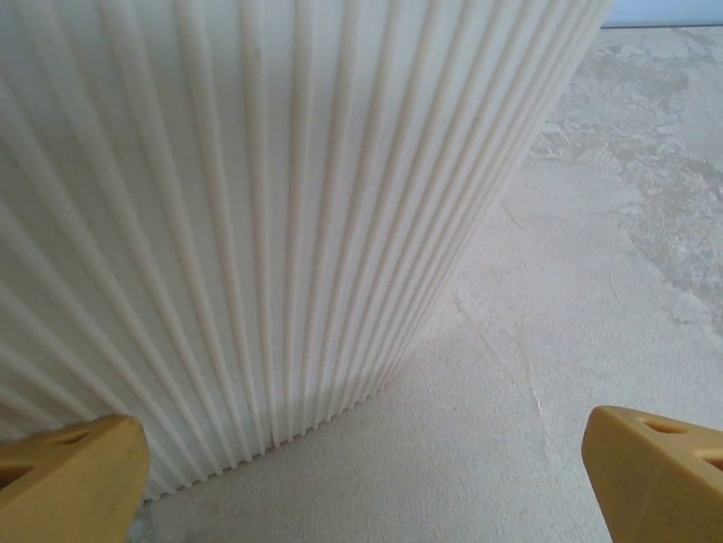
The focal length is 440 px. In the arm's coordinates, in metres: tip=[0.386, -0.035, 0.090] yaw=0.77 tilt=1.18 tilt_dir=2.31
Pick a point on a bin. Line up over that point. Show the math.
Bin: pixel (226, 226)
Going straight down, the gripper lands at: (338, 513)
Error right in the picture: about -0.026 m
Error up in the picture: about 0.015 m
Picture right, in the arm's axes = (cos(yaw), sin(yaw)) = (cos(0.77), sin(0.77)) = (0.718, 0.696)
Picture up, in the arm's axes = (-sin(yaw), cos(yaw)) = (-0.696, 0.718)
Move = error right * picture right + error up * picture up = -0.026 * (0.718, 0.696) + 0.015 * (-0.696, 0.718) = (-0.029, -0.007) m
Target = tip + move = (0.386, -0.035) + (-0.029, -0.007) = (0.357, -0.042) m
Distance to move = sqrt((-0.029)^2 + (-0.007)^2) = 0.030 m
Already lined up (within 0.02 m)? 0.030 >= 0.02, so no
